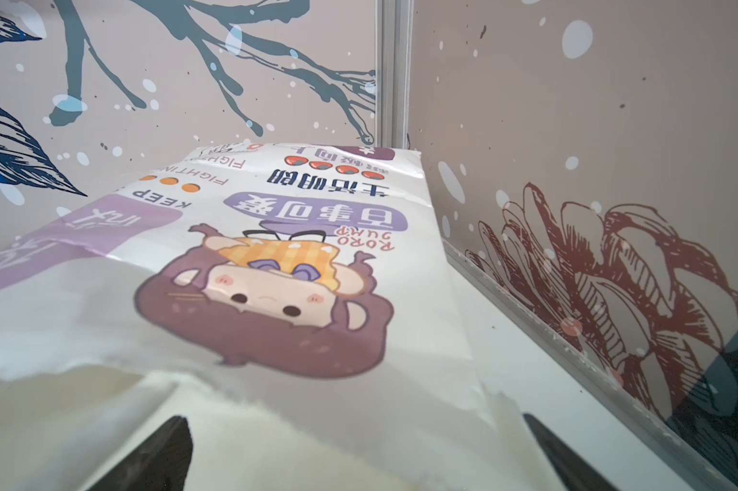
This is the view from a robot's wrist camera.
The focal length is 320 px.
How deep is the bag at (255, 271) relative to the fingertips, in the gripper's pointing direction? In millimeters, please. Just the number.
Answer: 58
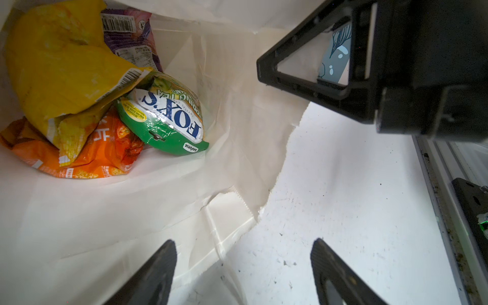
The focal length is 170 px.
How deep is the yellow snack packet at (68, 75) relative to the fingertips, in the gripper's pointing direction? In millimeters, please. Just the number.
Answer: 104
